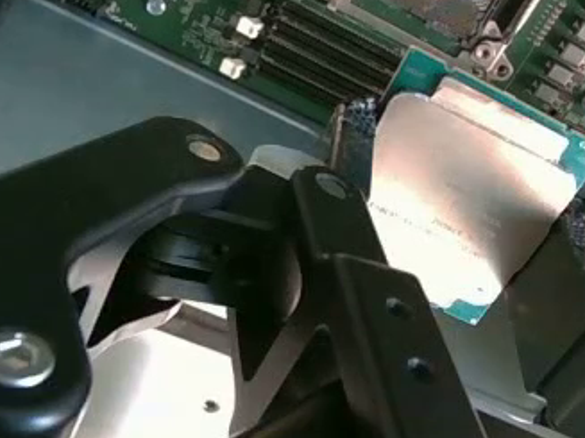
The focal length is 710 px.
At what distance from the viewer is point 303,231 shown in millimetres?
104

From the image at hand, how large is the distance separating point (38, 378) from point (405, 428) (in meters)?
0.035

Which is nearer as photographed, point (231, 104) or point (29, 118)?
point (29, 118)

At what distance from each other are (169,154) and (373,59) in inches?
8.75

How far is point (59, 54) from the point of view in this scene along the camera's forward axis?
29.6cm

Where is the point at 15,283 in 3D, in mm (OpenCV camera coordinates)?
(-28, 7, 77)

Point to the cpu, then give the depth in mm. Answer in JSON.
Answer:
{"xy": [471, 195], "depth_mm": 148}

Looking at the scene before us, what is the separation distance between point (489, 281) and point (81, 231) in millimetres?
96

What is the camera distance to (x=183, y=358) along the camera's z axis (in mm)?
422

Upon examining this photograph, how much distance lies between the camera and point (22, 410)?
2.57 inches

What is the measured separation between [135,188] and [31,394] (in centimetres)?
3.6

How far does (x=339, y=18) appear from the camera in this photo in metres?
0.307

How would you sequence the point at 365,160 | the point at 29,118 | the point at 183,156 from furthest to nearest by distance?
the point at 29,118, the point at 365,160, the point at 183,156

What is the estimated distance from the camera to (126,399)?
42.5cm

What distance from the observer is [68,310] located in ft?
0.250

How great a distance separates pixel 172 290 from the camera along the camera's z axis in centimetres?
11.3

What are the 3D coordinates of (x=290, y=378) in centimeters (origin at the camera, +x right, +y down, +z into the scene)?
(0.0, 2.2, 9.9)

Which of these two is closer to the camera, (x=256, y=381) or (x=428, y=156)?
(x=256, y=381)
